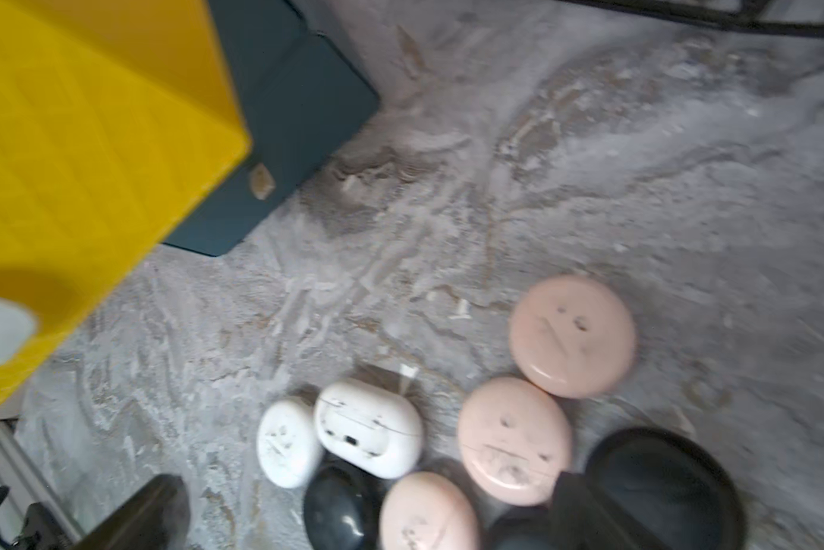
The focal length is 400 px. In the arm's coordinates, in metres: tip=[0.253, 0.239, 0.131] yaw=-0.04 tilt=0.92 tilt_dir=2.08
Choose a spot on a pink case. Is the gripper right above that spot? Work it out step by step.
Pink case: pixel (512, 429)
Where the gripper would land: (506, 449)
Offset right in the image ≈ 0.004 m
Offset up in the image ≈ 0.007 m
Image right, in the arm's axes = (cos(yaw), sin(yaw)) = (cos(-0.04), sin(-0.04)) = (0.999, -0.040)
Image up, in the arm's axes = (-sin(yaw), cos(yaw)) = (0.040, 0.999)
Move = offset right * image right + offset up * image up = 0.004 * (0.999, -0.040) + 0.007 * (0.040, 0.999) = (0.004, 0.007) m
New position = tip + move = (0.253, 0.239) + (0.004, 0.007) = (0.257, 0.246) m
Length of the move = sqrt(0.004^2 + 0.007^2) = 0.008 m
Lined up (within 0.02 m)? 0.008 < 0.02, so yes
